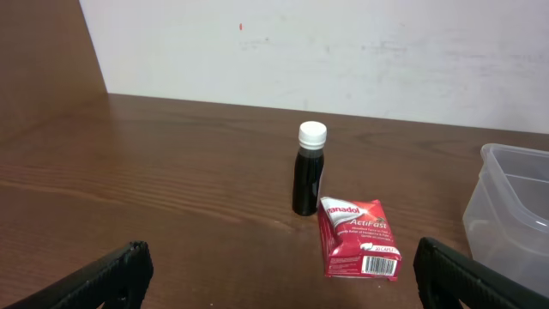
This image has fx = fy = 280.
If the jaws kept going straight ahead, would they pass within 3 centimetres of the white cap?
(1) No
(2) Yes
(1)
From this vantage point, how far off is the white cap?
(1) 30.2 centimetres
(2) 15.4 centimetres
(1)
